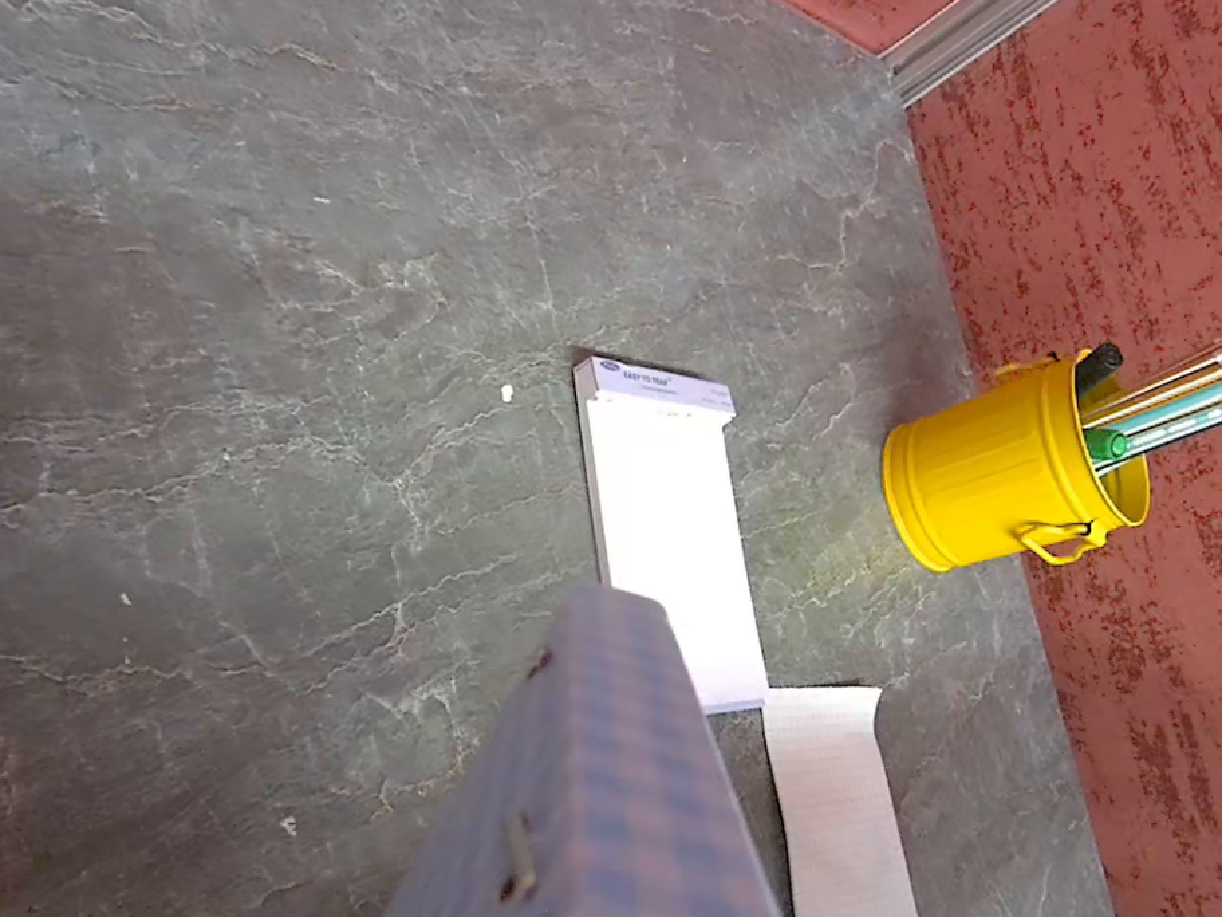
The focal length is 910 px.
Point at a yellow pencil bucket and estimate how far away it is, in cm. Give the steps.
Location: (990, 476)
Edges: (902, 537), (1085, 440)
Apparent size = sqrt((1085 - 902)**2 + (537 - 440)**2) = 207 px
True size ~ 11.2 cm
Depth = focal length * true size / apparent size = 910 * 11.2 / 207 = 49.2 cm
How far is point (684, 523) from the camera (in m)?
0.422
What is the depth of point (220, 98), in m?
0.322
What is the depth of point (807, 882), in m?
0.422
